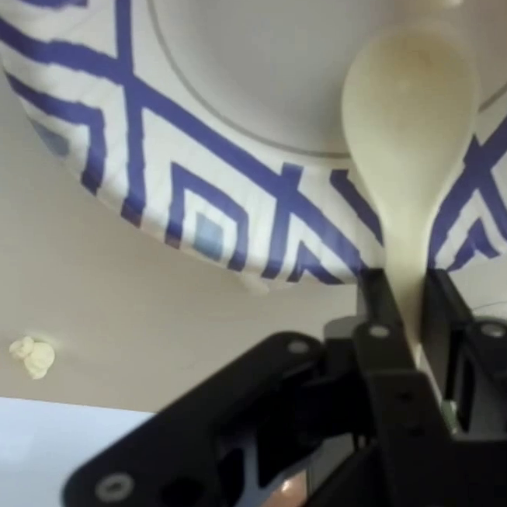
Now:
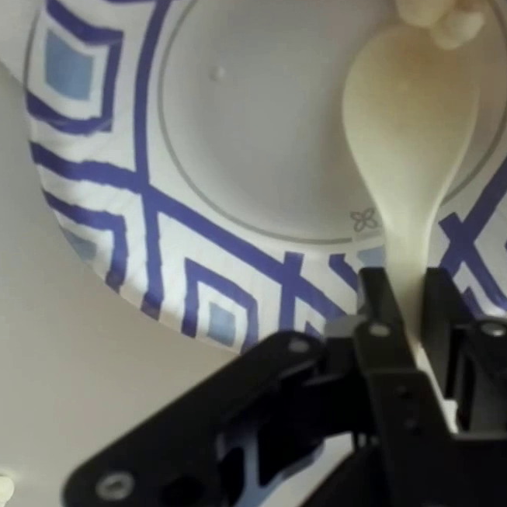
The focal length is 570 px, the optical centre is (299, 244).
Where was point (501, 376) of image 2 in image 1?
on the gripper
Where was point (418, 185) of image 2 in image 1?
moved
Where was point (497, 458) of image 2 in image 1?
on the gripper
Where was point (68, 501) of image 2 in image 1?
on the gripper
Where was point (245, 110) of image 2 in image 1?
out of view
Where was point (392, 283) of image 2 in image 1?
moved
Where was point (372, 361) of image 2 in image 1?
on the gripper
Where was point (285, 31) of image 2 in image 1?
out of view
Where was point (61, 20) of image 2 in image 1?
out of view
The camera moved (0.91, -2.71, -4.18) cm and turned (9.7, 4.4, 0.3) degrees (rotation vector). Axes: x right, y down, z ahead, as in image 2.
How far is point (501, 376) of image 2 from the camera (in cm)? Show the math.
Same point in image 1: it moves with the camera, so can't triangulate
Depth by eye ≈ 10.4 cm
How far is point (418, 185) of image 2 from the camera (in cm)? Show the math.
Same point in image 1: it moved, so can't triangulate
Depth by eye ≈ 16.5 cm
